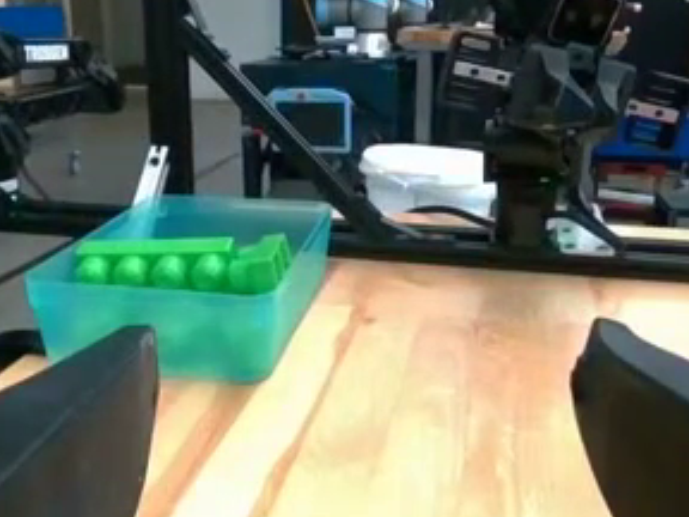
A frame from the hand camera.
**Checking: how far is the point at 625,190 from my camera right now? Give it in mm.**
3502 mm.

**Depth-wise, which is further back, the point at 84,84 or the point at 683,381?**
The point at 84,84.

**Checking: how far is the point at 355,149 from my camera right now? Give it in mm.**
2763 mm.

